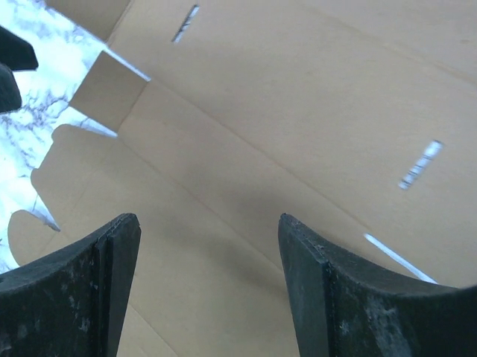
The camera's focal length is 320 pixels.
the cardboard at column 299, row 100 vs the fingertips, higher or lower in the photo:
higher
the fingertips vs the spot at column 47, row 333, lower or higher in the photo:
higher
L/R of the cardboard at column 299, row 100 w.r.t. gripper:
right
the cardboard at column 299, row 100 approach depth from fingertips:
83 millimeters
